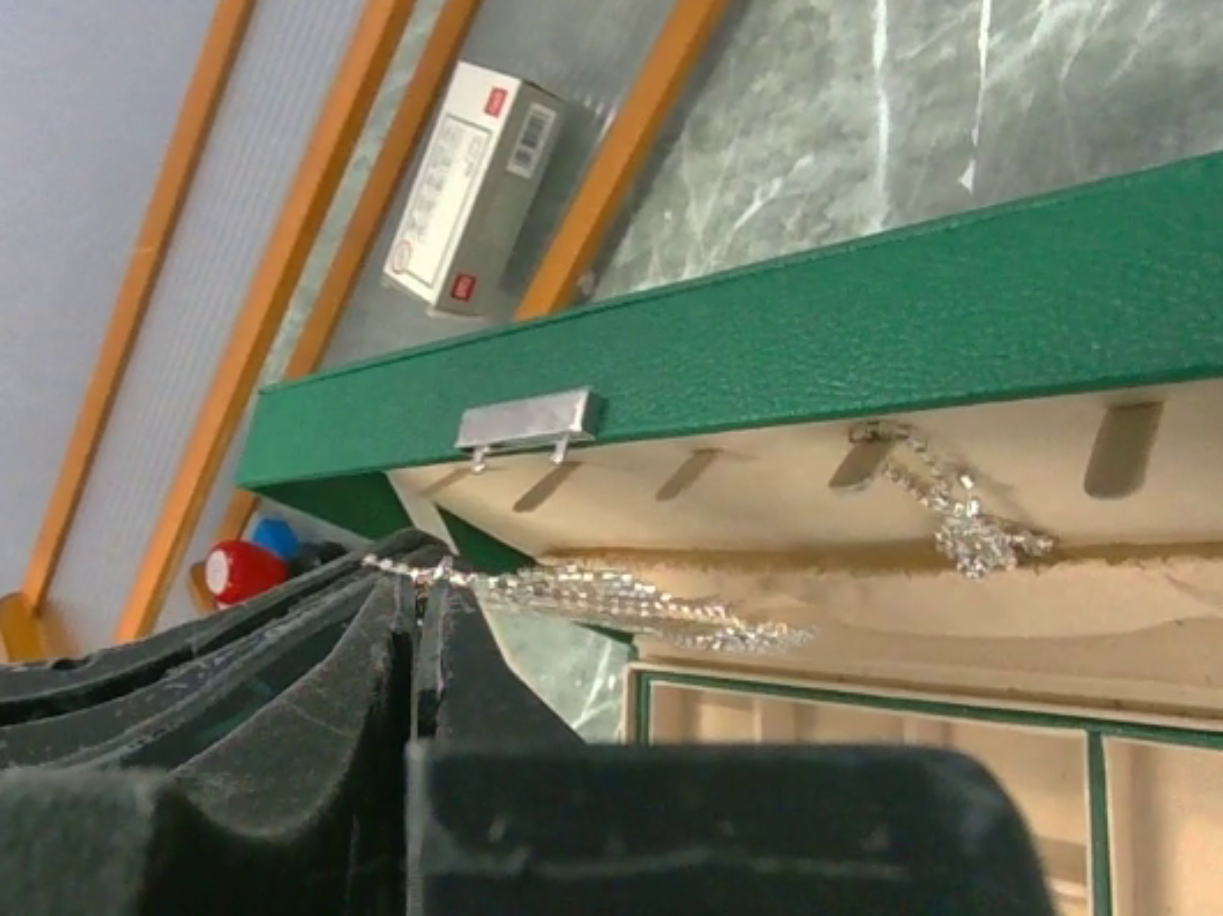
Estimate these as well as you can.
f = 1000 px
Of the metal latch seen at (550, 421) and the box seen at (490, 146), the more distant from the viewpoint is the box.
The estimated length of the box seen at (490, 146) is 11.4 cm.
